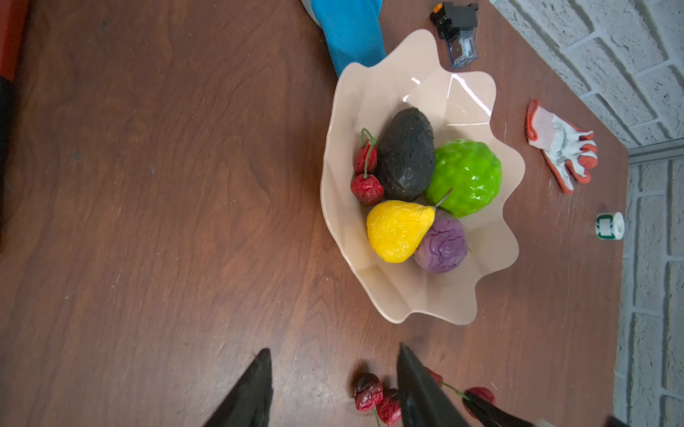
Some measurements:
Query: where is the green knobbly ball located at 469,166 relative to the dark avocado located at 404,169 in camera left/right, up/down, forward/back terms? Give it in mm. Use signs: + is left and up and forward.
Result: -65, 5, 13
Query: Quick one: is the gripper right or left of the blue glove in the frame?
Result: left
Query: In screen terms, is the blue glove up or down from the dark avocado?
Result: up
